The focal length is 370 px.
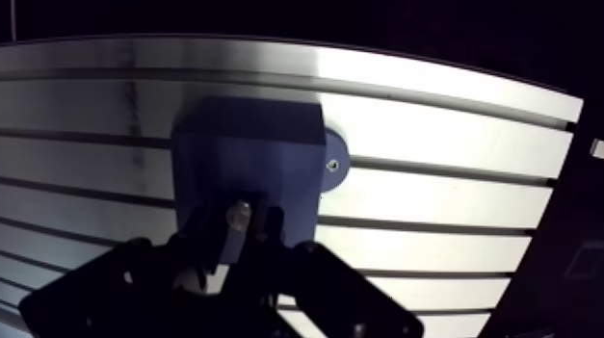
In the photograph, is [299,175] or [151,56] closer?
[299,175]

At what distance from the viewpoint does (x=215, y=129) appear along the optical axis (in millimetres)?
178

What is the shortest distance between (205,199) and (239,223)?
23 mm

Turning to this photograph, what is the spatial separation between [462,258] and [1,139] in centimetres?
41.7

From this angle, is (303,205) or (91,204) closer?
(303,205)

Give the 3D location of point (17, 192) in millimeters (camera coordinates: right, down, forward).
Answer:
(-266, 20, 269)

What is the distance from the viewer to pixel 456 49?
932 mm

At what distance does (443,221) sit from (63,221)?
0.326 m

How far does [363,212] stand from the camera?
267 mm

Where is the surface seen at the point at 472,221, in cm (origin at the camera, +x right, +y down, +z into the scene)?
(13.5, 4.1, 27.0)

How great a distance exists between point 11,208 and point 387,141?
349 mm

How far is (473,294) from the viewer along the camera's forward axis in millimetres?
308

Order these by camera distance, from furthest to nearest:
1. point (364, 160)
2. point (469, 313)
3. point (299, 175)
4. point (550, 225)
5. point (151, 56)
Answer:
point (550, 225) → point (469, 313) → point (364, 160) → point (151, 56) → point (299, 175)

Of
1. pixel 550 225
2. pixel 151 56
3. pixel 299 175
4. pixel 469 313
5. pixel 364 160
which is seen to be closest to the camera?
pixel 299 175

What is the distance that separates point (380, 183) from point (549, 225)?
64.82 inches

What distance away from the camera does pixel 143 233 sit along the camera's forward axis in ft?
0.925

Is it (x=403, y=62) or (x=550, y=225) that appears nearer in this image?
(x=403, y=62)

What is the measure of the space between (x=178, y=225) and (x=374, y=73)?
0.147 meters

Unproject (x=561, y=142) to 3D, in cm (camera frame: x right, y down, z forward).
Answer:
(20.2, -2.2, 23.6)

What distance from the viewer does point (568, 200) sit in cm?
138.2

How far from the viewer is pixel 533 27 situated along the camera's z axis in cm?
91.7

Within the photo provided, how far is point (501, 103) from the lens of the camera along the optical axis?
22.6cm

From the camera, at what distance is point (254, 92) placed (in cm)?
22.9
